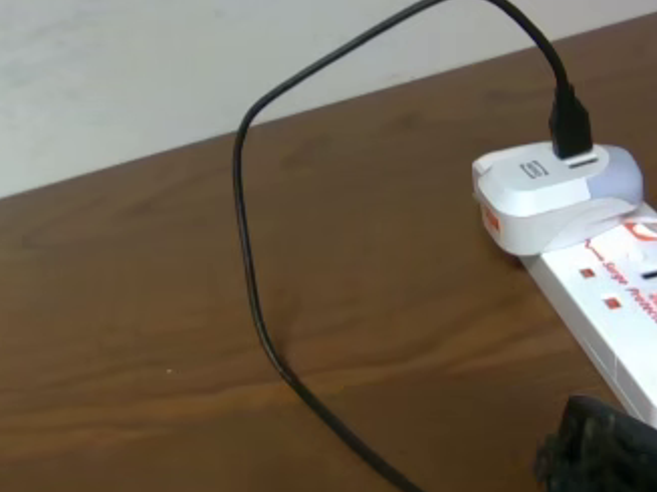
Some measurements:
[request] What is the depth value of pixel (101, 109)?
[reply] 56.4 centimetres
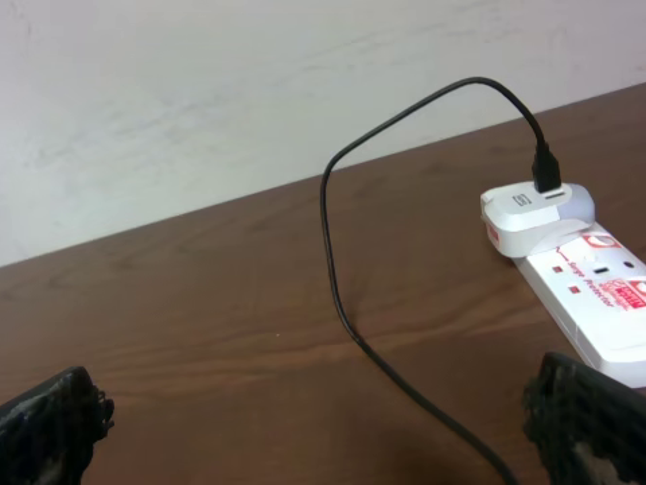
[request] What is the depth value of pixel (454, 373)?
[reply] 28.4 centimetres
